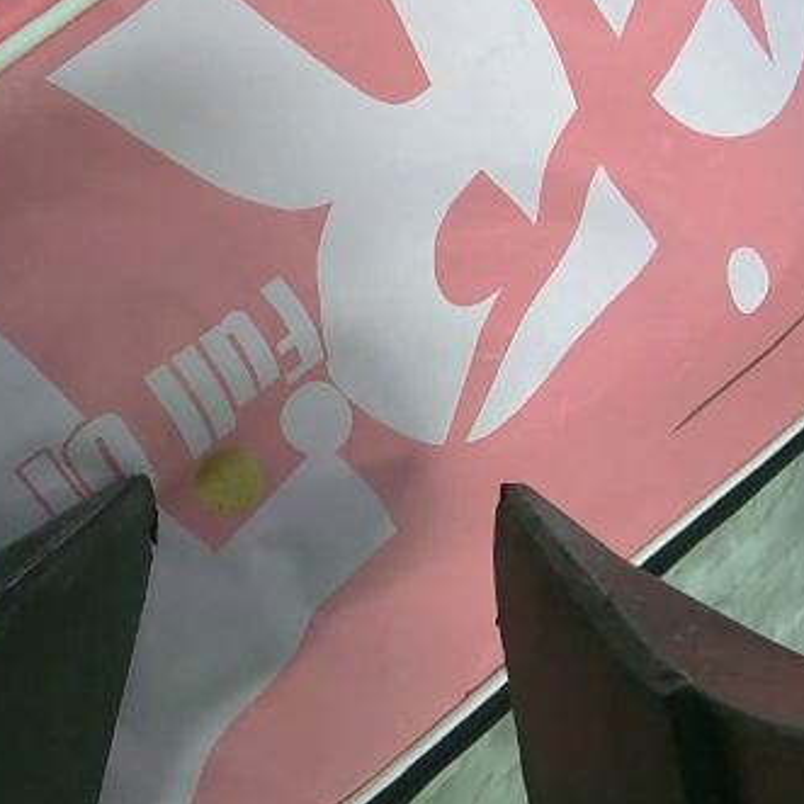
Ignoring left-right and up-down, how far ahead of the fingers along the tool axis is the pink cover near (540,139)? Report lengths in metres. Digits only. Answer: 0.076
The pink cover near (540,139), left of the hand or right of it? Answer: right
